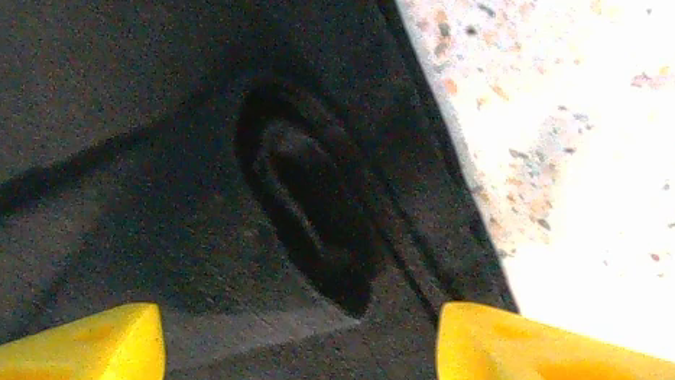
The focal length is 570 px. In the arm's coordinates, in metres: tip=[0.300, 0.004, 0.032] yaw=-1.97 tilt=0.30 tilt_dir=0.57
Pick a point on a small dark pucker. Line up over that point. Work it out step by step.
Small dark pucker: at (311, 204)
Spot straight below the gripper: (322, 273)
Error right in the picture: about -0.002 m
Error up in the picture: about 0.013 m
Picture right, in the arm's axes = (cos(yaw), sin(yaw)) = (cos(-1.97), sin(-1.97)) = (-0.389, -0.921)
Picture up, in the arm's axes = (-sin(yaw), cos(yaw)) = (0.921, -0.389)
Move = error right * picture right + error up * picture up = -0.002 * (-0.389, -0.921) + 0.013 * (0.921, -0.389) = (0.013, -0.003) m
New position = tip + move = (0.300, 0.004) + (0.013, -0.003) = (0.313, 0.001) m
Length of the move = sqrt(0.013^2 + (-0.003)^2) = 0.013 m
Lined up already (within 0.02 m)? 0.013 < 0.02, so yes
